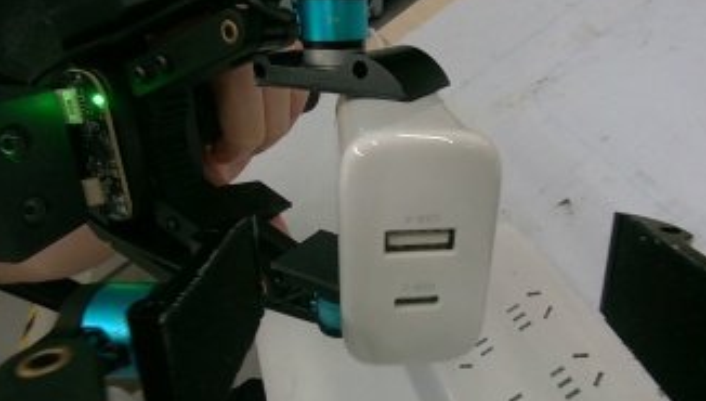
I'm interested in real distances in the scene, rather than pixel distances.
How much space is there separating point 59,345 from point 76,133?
104 millimetres

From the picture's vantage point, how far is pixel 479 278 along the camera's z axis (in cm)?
9.8

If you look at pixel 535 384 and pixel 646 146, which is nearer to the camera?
pixel 535 384

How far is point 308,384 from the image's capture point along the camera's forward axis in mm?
337

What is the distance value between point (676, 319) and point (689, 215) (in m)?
0.23

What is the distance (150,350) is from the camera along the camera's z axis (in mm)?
65

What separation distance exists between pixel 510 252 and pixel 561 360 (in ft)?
0.23

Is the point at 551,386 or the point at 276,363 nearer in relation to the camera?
the point at 551,386

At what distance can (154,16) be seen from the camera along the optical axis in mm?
132

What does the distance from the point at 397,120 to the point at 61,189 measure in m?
0.12

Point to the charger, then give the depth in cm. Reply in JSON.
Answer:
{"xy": [416, 248], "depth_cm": 9.6}

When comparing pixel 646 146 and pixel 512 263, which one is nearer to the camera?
pixel 512 263

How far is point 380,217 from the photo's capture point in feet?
0.30

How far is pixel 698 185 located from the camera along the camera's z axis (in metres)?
0.27

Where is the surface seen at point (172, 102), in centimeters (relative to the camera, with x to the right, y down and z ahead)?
(-5.6, -3.0, 15.2)

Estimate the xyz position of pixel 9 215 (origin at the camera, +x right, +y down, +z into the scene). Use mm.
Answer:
(-95, 4, 136)

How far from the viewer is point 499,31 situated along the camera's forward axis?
0.46 metres

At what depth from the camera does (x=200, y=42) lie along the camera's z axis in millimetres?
122
